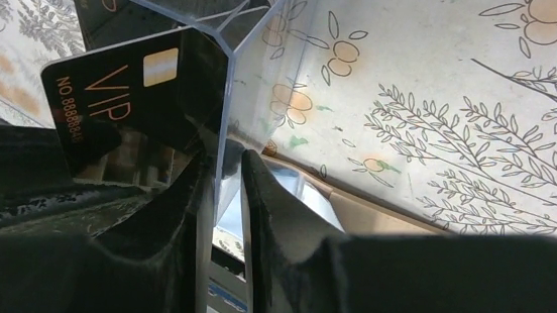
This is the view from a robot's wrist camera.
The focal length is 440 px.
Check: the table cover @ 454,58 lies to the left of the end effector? Nope
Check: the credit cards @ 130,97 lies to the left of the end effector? Yep
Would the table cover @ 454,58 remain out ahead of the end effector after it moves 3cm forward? Nope
